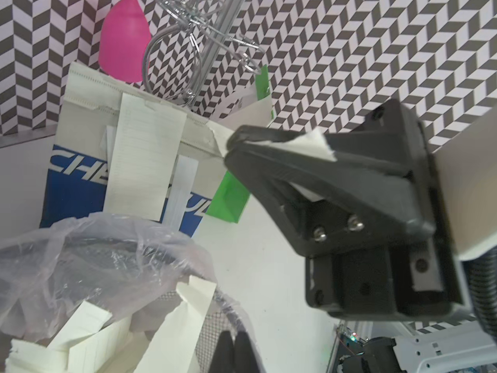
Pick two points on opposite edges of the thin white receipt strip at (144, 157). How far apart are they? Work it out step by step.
Actual size ≈ 6.7 cm
Edge pixels: (113, 152), (173, 163)
Size in the image = √((173 - 113)² + (163 - 152)²) = 61 px
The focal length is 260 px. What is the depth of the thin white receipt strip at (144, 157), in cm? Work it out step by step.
Depth = focal length · actual size / size in the image = 260 · 6.7 / 61 = 28.6 cm
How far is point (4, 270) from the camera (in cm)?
14.6
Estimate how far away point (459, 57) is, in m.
0.506
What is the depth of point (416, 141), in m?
0.125
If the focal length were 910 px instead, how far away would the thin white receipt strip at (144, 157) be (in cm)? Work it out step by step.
Depth = focal length · actual size / size in the image = 910 · 6.7 / 61 = 100.0 cm
